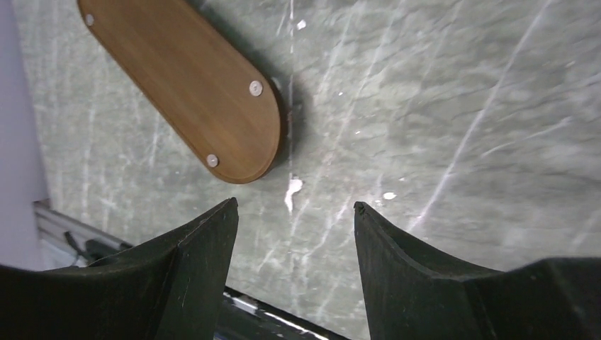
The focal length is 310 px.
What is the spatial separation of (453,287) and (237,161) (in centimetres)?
22.2

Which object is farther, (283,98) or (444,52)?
(283,98)

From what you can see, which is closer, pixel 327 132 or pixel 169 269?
pixel 169 269

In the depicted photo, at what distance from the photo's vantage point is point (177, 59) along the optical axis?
0.267 metres

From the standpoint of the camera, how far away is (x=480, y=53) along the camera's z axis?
177 mm

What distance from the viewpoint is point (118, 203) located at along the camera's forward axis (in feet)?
1.372

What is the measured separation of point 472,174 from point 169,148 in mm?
294

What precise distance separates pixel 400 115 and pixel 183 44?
0.618 ft

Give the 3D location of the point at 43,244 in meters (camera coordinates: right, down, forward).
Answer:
(-0.503, 0.146, 0.583)

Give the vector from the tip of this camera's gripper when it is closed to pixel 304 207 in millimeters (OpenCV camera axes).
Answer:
(4, 15, 112)

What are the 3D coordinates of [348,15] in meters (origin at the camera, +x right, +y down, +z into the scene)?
(0.029, -0.106, 0.211)

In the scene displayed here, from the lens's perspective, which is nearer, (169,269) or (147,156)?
(169,269)

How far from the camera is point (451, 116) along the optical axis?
191mm

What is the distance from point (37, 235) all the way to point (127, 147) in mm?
390

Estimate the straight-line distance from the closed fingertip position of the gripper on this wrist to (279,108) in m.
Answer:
0.098

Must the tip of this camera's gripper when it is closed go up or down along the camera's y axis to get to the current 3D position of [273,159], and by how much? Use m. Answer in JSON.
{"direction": "up", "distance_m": 0.025}

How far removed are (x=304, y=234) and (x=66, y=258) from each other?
51.7 centimetres

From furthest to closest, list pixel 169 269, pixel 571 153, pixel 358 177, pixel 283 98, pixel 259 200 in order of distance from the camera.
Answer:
pixel 259 200
pixel 283 98
pixel 358 177
pixel 571 153
pixel 169 269

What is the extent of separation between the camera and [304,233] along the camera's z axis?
26.6 centimetres

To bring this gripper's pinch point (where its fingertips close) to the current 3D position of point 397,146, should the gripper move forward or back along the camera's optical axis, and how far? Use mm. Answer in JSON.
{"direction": "forward", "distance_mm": 62}

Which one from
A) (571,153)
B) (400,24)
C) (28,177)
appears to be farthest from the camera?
(28,177)

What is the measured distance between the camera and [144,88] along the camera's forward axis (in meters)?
0.297

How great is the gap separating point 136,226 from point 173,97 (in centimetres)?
21.6

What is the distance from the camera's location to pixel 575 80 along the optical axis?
158mm

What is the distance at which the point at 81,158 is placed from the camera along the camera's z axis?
0.447 metres

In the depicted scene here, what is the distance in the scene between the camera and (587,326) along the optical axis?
0.030m

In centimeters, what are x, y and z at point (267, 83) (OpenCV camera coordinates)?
(-2.8, -6.2, 22.3)
